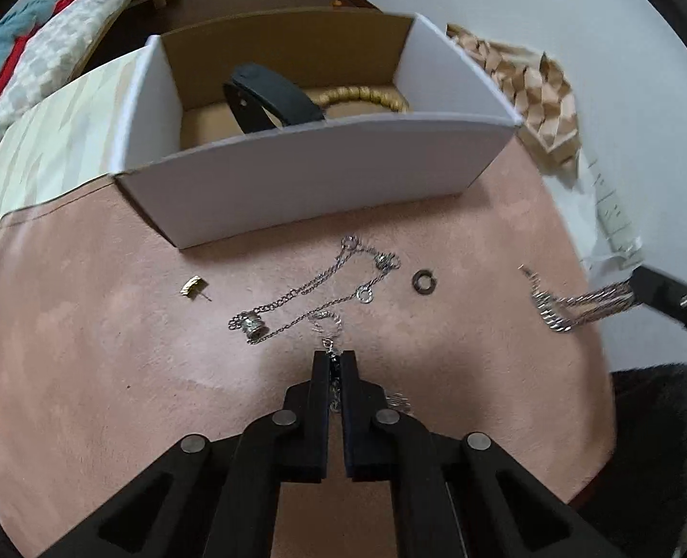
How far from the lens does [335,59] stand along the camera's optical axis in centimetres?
16.9

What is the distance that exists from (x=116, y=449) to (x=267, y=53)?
255 millimetres

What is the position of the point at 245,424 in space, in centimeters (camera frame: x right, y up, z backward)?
(-4.5, -6.8, -12.0)

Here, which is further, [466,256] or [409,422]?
[466,256]

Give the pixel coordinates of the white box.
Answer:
[319, 171]

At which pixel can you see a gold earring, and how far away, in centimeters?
(193,288), 13.5 centimeters

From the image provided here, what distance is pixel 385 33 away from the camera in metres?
0.15

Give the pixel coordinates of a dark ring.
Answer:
[422, 281]

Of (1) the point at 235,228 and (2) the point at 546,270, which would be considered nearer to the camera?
(1) the point at 235,228

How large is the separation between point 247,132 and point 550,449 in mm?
278

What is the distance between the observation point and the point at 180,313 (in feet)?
0.43

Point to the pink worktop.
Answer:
(89, 340)

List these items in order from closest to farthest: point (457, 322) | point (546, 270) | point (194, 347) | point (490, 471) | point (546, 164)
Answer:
1. point (490, 471)
2. point (194, 347)
3. point (457, 322)
4. point (546, 270)
5. point (546, 164)

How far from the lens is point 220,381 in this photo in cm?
12.4

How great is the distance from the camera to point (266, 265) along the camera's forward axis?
0.14m

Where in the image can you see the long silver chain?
[310, 293]

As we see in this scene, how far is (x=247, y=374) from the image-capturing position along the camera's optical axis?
0.13 m

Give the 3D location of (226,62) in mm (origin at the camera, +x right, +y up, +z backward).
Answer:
(-75, 143, -143)

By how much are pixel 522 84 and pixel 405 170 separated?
707 mm

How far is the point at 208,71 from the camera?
0.473 ft

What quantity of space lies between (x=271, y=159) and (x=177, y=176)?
3.4 cm

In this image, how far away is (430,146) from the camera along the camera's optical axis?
119 millimetres
